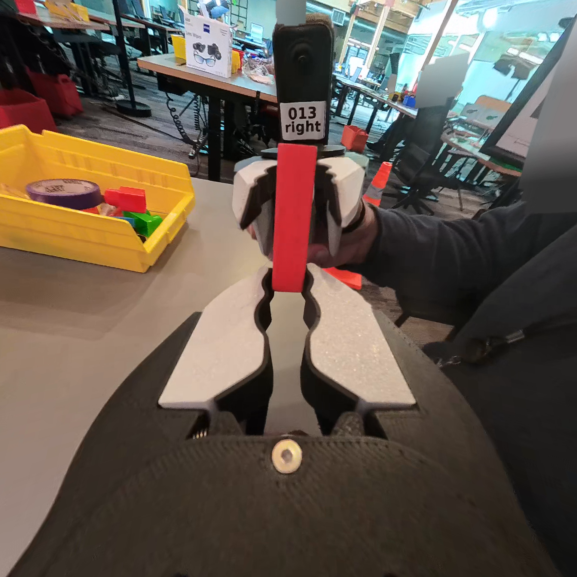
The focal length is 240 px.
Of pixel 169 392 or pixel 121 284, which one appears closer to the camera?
pixel 169 392

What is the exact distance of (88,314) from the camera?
0.316 m

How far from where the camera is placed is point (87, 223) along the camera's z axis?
1.012ft

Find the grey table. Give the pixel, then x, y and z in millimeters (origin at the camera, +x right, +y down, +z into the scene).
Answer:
(78, 312), at (-273, 31, 315)

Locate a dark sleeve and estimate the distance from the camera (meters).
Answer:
(437, 249), 0.306 meters

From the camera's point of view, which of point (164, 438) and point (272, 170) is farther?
point (272, 170)

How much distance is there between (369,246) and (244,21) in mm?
7248

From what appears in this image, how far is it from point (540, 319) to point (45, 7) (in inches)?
172.62

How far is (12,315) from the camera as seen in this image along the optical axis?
29.5cm

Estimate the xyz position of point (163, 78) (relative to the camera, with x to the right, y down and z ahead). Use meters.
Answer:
(-0.727, -1.223, 1.412)

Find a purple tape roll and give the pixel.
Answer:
(62, 193)

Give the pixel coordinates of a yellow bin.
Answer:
[93, 240]

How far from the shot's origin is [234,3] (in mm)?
4892

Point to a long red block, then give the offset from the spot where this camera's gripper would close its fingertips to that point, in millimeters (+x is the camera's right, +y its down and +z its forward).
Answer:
(293,215), offset (2, -20, -41)

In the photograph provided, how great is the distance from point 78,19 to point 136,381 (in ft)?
13.438

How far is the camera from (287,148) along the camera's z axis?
0.302ft

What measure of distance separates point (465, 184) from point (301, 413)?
4.980 metres

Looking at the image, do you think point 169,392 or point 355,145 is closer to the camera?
point 169,392

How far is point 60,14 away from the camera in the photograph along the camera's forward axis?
2.283 metres

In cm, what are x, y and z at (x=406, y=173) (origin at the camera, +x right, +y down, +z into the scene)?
(110.1, -107.3, 226.0)

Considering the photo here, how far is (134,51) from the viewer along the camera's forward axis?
4.302 metres

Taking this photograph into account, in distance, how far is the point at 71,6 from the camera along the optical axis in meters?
2.350
